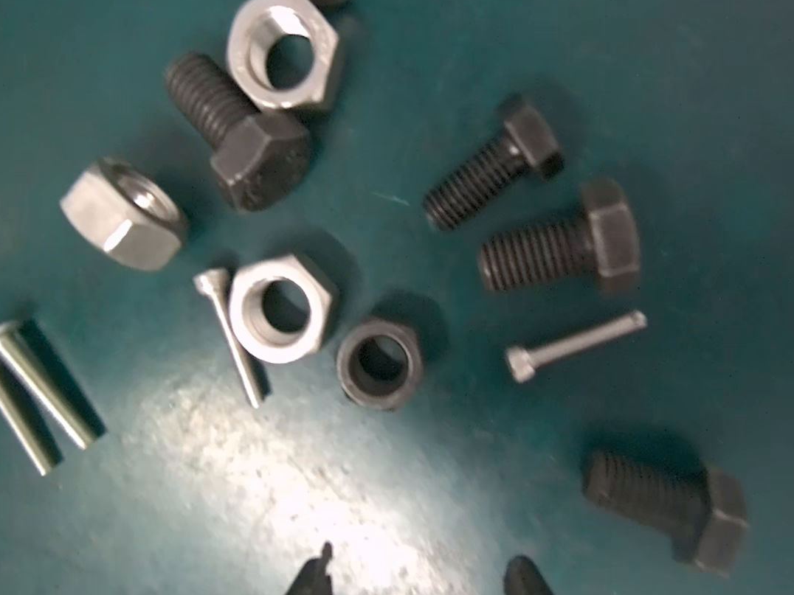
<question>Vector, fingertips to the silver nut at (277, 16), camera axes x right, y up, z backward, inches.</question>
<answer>(-1.2, 4.4, -0.8)</answer>
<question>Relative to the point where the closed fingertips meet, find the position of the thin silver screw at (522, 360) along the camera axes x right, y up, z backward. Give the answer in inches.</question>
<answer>(1.1, 1.5, -1.2)</answer>
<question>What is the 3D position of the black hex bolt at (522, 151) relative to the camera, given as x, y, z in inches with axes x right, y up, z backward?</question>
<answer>(1.0, 1.2, -4.3)</answer>
